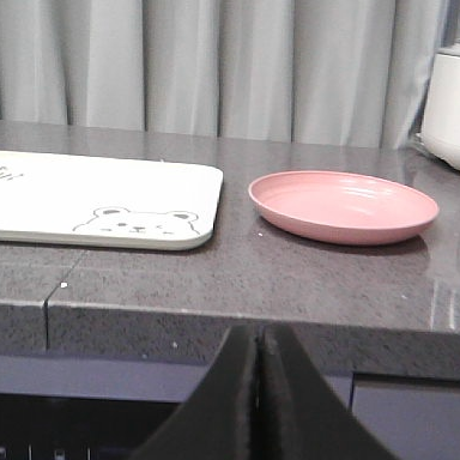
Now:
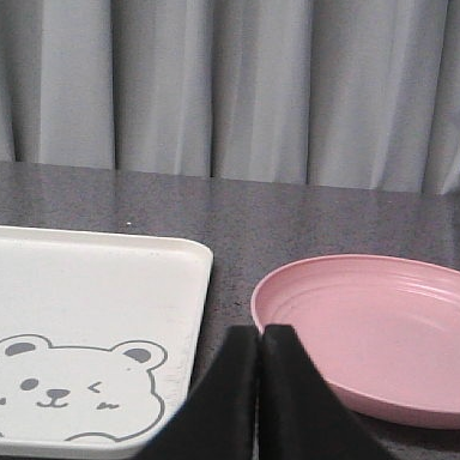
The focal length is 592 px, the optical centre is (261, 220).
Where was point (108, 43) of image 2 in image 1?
[140, 35]
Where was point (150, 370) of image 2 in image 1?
[189, 222]
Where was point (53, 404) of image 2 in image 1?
[138, 231]
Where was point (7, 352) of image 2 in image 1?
[104, 213]
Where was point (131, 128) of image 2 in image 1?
[156, 100]
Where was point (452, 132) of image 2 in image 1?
[401, 101]
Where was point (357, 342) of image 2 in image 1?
[314, 213]
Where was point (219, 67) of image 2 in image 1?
[224, 53]
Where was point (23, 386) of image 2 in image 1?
[119, 225]
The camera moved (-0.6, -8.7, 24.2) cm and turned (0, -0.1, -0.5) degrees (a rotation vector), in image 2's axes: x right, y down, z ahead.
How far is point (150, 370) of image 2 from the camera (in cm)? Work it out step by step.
Same point in image 1: (189, 222)
Lens distortion: small
With the camera's turn undone = (189, 222) rotated by (0, 0.1, 0.5) degrees = (190, 221)
Parallax in y = 221 − 370 = -149 px
Pixels from centre = 221 − 220 = 1 px
Depth = (focal length × move down − pixels from centre × move ahead) ÷ parallax = (592 × (-8.7) − 1 × 24.2) ÷ (-149) = (-5150.4 − 24.2) ÷ (-149) = -5174.6 ÷ (-149) = 34.7 cm
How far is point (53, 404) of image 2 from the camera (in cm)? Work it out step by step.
Same point in image 1: (138, 231)
Lens distortion: small
With the camera's turn undone = (138, 231) rotated by (0, 0.1, 0.5) degrees = (139, 230)
Parallax in y = 230 − 404 = -174 px
Pixels from centre = 230 − 220 = 10 px
Depth = (focal length × move down − pixels from centre × move ahead) ÷ parallax = (592 × (-8.7) − 10 × 24.2) ÷ (-174) = (-5150.4 − 242) ÷ (-174) = -5392.4 ÷ (-174) = 31.0 cm
